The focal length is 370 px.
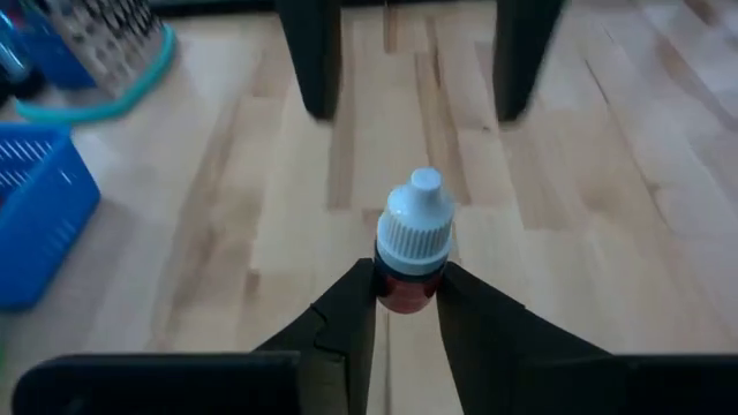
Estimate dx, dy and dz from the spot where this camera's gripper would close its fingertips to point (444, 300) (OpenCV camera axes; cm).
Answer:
(0.8, 0.4, -1.4)

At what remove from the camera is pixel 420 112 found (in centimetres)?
30.8

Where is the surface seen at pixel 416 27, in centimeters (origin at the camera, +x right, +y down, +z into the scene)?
(4.6, -18.9, 38.2)

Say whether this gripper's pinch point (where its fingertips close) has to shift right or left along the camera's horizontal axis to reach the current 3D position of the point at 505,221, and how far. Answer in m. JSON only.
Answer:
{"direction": "right", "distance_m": 0.076}

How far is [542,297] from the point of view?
0.211m

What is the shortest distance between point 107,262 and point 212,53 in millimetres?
238

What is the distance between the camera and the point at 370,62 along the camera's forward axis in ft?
1.154

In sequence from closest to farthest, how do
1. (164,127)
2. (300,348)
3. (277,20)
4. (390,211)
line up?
(300,348) < (390,211) < (164,127) < (277,20)

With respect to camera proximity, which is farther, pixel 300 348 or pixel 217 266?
pixel 217 266

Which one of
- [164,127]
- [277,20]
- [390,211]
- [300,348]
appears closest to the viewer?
[300,348]

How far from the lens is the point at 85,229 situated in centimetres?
26.0

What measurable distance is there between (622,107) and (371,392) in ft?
0.940

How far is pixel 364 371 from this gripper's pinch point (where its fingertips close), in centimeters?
3.5

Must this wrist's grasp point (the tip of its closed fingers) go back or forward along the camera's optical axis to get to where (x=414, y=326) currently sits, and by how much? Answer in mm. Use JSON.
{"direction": "forward", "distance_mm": 97}

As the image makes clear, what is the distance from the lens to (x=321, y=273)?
229 millimetres

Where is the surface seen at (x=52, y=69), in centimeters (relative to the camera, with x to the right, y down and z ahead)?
(-27.3, -12.1, 31.6)

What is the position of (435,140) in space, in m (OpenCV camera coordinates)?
(0.049, -0.055, 0.288)

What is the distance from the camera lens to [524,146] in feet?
0.913

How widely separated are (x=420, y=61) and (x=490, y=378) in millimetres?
328

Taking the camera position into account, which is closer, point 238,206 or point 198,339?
point 198,339

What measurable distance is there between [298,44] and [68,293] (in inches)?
9.96

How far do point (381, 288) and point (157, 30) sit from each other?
0.404 m

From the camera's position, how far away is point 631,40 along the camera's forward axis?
34.7 cm

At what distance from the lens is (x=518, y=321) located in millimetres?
69

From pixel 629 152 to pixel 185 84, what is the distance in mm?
381

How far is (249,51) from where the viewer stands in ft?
1.236
